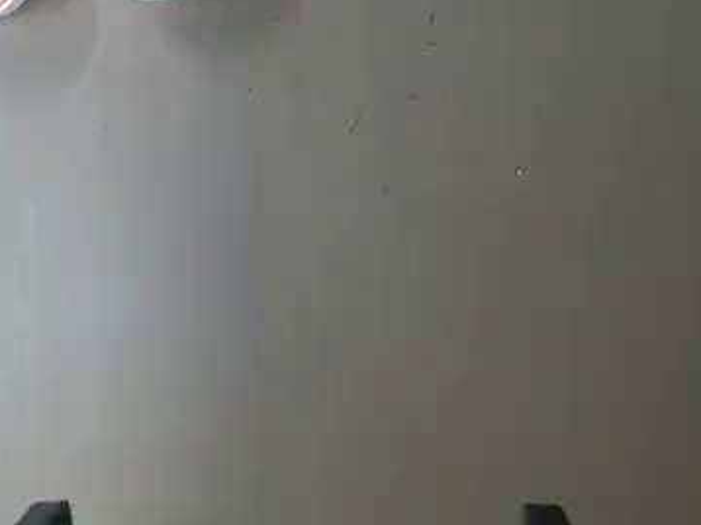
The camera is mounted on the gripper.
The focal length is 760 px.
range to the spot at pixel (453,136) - 585 mm
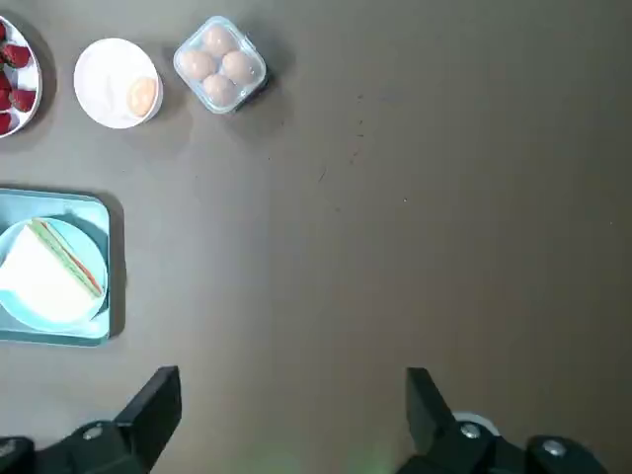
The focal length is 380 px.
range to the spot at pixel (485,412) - 644 mm
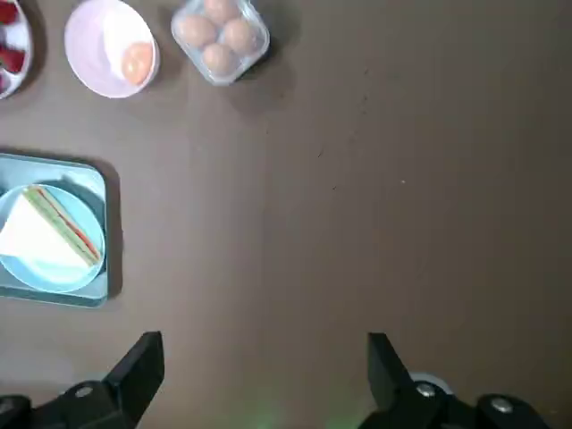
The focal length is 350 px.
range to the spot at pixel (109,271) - 584 mm
